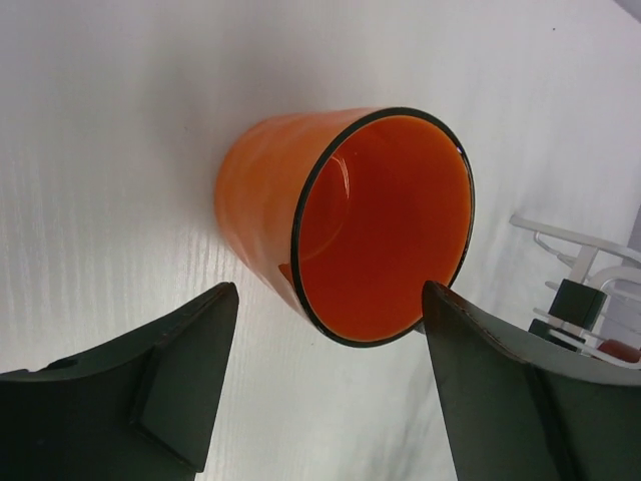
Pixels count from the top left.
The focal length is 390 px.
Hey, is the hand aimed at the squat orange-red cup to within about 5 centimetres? yep
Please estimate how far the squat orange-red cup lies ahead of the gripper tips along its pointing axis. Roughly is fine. roughly 7 centimetres
